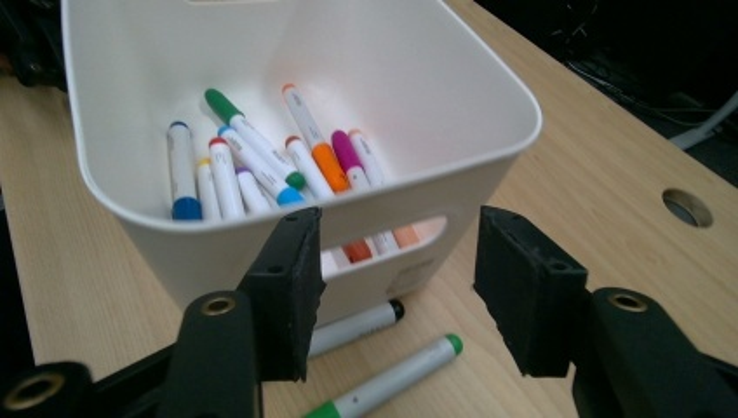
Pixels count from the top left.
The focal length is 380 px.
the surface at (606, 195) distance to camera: 36 cm
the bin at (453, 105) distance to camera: 23 cm
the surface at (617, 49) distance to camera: 185 cm
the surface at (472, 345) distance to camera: 25 cm
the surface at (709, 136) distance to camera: 162 cm
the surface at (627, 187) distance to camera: 37 cm
